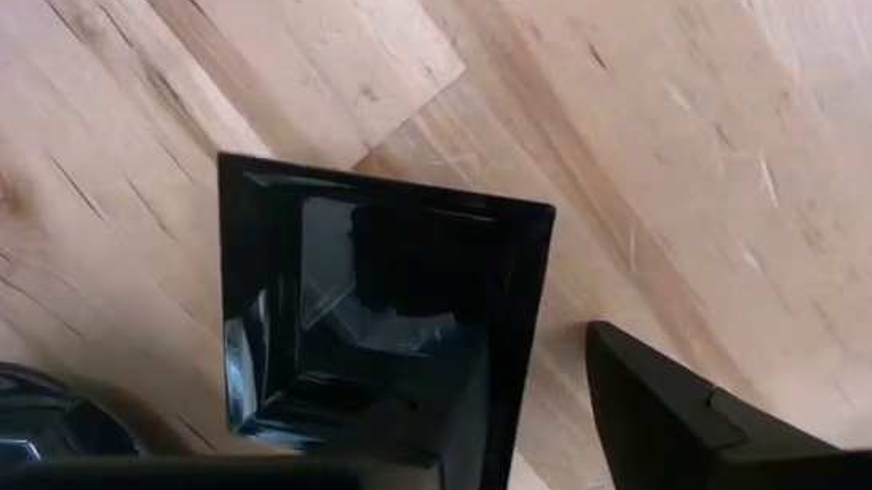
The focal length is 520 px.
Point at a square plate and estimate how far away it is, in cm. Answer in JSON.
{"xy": [374, 324], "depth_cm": 10.9}
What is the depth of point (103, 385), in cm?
13.5
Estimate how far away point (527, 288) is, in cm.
9.0
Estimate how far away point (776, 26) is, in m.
0.086
